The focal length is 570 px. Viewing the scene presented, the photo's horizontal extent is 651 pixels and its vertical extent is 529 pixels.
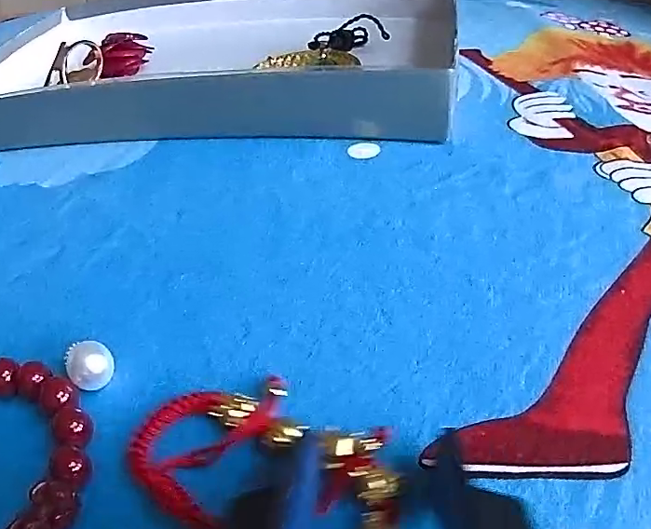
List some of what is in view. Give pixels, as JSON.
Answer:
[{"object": "red cord bracelet", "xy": [222, 441]}]

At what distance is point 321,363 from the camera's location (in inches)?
6.04

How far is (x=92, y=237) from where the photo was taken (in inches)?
8.11

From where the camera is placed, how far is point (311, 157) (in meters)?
0.23

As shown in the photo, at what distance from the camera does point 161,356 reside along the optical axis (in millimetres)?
160

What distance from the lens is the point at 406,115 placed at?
225 mm

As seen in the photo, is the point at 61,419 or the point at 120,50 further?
the point at 120,50

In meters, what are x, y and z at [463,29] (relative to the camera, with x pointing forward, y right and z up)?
(0.342, 0.086, 0.153)

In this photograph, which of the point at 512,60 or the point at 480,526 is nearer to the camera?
the point at 480,526

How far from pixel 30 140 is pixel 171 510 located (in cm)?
22.2

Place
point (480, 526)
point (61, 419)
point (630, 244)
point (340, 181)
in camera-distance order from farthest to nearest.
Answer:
point (340, 181) > point (630, 244) > point (61, 419) > point (480, 526)

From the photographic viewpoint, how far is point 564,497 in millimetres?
117

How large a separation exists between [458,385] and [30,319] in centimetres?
14.0

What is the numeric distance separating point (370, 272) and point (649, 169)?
0.14m

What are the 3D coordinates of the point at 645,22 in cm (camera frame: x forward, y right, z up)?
(37.1, 24.4, 19.6)

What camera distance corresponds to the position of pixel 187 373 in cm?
15.5

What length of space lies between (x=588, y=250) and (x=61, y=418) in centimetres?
16.9

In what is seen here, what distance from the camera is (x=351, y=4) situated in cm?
35.6
